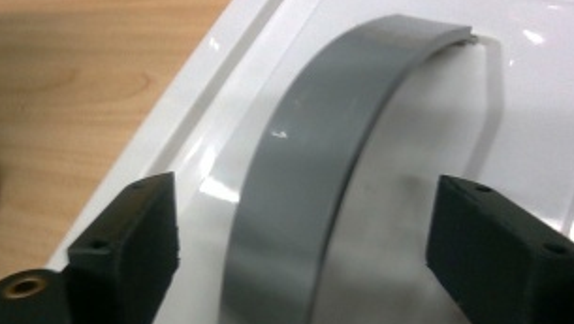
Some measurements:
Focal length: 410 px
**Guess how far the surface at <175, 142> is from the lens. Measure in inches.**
Roughly 6.2 in.

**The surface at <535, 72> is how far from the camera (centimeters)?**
About 14.0 cm from the camera.

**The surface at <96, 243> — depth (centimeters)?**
About 6.6 cm from the camera.

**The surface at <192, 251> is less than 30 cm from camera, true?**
Yes.

